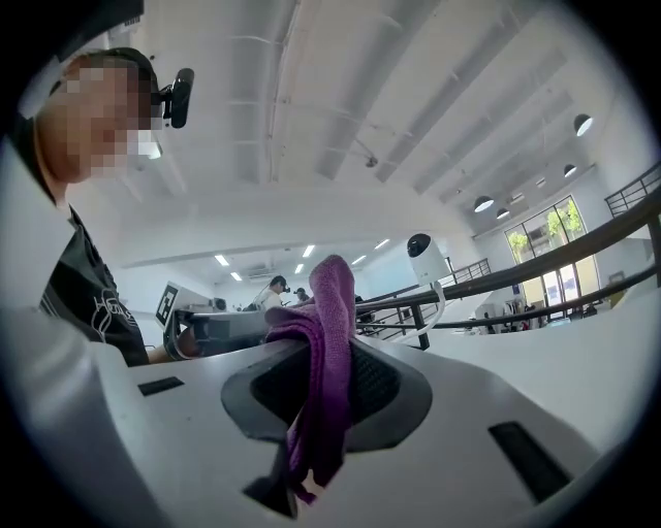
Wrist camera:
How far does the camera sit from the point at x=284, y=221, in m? About 2.735m.
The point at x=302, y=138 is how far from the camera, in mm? About 2257mm.
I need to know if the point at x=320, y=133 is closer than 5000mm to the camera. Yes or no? Yes.
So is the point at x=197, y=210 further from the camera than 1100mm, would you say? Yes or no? Yes.
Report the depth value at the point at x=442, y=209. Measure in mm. About 5074mm.
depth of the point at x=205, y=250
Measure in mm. About 2107mm.
